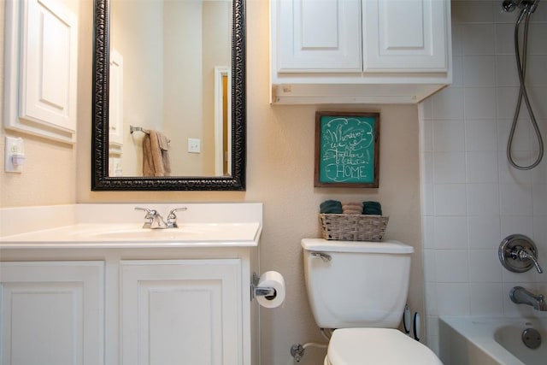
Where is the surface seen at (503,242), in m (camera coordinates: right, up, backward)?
(1.06, -0.28, -1.35)

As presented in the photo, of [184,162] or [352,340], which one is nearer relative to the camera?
[352,340]

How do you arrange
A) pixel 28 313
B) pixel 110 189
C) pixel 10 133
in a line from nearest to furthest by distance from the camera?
pixel 28 313, pixel 10 133, pixel 110 189

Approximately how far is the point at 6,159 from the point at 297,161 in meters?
1.08

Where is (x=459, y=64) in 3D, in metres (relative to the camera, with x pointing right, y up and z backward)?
(0.88, 0.56, -1.38)

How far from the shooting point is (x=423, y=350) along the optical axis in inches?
37.9

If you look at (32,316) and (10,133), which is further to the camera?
(10,133)

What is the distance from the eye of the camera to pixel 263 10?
1362mm

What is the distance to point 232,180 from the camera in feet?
4.33

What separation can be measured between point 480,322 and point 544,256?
1.44ft

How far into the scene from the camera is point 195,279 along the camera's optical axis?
0.84 metres

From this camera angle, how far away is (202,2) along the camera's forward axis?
4.40ft

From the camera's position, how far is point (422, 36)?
3.60ft

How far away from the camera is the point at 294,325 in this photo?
1344 millimetres

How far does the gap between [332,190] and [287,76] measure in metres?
0.55

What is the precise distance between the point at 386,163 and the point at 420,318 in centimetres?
72

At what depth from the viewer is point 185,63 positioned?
132cm

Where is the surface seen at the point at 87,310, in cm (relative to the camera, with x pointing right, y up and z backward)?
(-52, -36, -83)

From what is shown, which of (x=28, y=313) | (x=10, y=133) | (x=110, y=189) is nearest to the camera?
(x=28, y=313)

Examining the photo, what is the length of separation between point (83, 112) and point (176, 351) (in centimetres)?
111

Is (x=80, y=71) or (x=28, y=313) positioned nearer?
(x=28, y=313)

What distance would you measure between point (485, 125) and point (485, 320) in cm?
89

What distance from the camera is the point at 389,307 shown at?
118 cm
